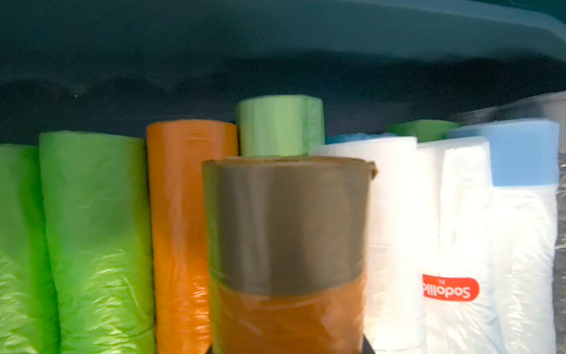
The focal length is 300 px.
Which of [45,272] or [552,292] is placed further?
[552,292]

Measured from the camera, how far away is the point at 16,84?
139 mm

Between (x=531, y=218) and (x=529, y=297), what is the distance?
1.40 inches

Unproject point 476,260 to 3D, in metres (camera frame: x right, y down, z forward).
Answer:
(0.087, 0.035, 0.134)

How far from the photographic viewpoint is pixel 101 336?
0.400ft

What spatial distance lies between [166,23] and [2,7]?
0.054 meters

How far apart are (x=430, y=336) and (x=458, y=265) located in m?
0.032

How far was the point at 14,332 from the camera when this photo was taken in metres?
0.114

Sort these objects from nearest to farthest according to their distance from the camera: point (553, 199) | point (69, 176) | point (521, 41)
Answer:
1. point (69, 176)
2. point (553, 199)
3. point (521, 41)

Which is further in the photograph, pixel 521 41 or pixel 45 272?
pixel 521 41

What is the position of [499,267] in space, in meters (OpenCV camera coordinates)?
(0.101, 0.039, 0.139)

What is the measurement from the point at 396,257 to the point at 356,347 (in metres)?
0.056

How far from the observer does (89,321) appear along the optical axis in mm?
120

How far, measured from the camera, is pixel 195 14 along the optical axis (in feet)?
0.399

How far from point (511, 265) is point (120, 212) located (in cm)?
17.9

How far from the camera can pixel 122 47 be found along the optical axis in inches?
5.25

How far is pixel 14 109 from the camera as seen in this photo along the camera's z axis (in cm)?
13.9

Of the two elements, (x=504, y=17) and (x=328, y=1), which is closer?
(x=328, y=1)

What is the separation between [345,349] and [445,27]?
0.503 feet

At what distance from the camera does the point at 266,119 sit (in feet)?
0.444

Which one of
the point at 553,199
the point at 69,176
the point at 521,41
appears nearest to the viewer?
the point at 69,176

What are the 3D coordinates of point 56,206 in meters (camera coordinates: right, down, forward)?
(-0.091, 0.011, 0.118)

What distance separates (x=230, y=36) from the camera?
139 millimetres
